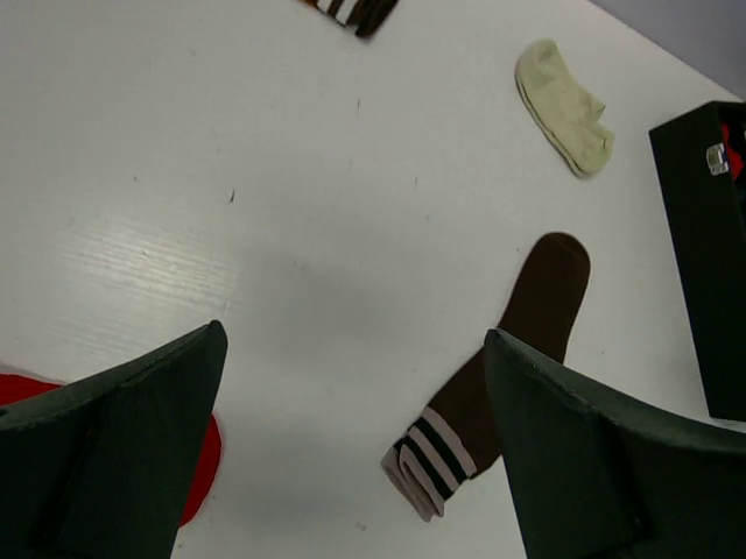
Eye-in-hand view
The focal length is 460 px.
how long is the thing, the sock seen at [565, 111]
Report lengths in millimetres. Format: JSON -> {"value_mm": 146}
